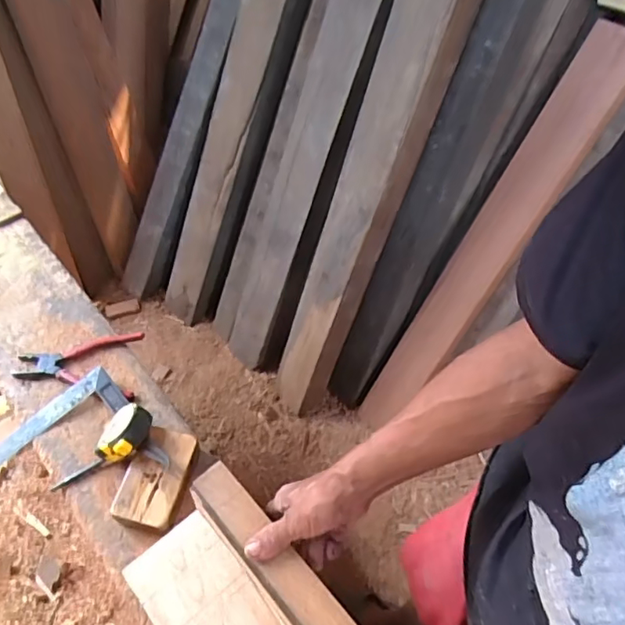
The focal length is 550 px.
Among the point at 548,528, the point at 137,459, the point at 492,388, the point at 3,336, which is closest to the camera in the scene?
the point at 548,528

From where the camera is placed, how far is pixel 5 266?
897 millimetres

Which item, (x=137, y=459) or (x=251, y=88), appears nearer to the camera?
(x=137, y=459)

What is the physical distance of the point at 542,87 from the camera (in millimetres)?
1068

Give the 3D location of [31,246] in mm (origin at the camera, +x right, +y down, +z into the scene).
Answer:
(-487, -115, 924)

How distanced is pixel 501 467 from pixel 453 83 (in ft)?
2.189

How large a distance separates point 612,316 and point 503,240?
34.80 inches

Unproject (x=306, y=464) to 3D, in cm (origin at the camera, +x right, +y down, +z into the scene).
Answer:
(-1.5, 36.0, 129.4)

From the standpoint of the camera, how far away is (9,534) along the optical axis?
985mm

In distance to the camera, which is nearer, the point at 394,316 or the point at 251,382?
the point at 394,316

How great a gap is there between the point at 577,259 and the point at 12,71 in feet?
3.823

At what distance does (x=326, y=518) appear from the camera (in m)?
0.556

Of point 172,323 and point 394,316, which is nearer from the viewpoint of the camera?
point 394,316

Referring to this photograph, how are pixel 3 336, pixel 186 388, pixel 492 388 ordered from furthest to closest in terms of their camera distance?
pixel 186 388, pixel 3 336, pixel 492 388

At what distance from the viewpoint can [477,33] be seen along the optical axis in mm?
914

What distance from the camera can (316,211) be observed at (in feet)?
3.956

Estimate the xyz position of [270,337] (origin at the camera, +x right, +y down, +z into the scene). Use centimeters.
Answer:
(-11.0, 6.4, 141.2)

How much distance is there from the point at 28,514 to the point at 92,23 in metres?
1.001

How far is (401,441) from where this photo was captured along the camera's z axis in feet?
1.701

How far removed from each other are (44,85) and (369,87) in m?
0.715

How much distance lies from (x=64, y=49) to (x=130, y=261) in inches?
21.49

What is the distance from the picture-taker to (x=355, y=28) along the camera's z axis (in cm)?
105.5

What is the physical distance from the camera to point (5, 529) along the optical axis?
99.3 cm
